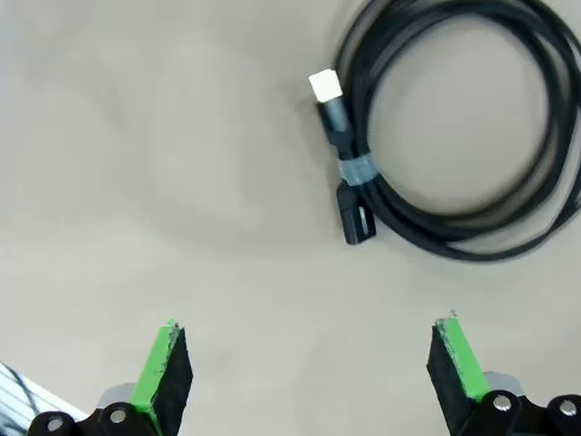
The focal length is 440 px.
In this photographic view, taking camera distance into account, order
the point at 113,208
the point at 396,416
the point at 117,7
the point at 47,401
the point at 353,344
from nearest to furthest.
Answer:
the point at 117,7 < the point at 113,208 < the point at 353,344 < the point at 396,416 < the point at 47,401

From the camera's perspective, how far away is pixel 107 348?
0.258m

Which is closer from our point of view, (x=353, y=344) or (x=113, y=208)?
(x=113, y=208)

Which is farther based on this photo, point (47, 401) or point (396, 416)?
point (47, 401)

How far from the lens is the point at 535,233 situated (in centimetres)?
24.0

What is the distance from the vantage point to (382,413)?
0.280 m

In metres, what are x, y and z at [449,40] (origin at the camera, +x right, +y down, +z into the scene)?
(0.083, -0.093, 0.205)

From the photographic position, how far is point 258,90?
0.696ft

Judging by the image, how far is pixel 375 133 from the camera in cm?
22.0

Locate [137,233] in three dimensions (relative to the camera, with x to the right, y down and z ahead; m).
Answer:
(-0.086, 0.009, 0.234)

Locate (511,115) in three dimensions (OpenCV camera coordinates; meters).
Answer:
(0.123, -0.057, 0.218)

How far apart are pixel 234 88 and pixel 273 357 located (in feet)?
0.525

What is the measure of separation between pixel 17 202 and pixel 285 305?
173 millimetres

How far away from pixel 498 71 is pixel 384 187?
9.3 cm

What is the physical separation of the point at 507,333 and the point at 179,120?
0.802 ft

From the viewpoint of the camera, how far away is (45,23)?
196 mm

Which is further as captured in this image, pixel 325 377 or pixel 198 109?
pixel 325 377

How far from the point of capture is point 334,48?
0.206m

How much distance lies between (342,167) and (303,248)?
2.06 inches

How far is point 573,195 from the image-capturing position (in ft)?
0.757

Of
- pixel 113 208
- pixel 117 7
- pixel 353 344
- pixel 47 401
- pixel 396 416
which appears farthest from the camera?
pixel 47 401

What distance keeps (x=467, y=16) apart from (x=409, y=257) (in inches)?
5.45

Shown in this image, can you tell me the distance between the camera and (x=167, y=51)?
0.671 ft
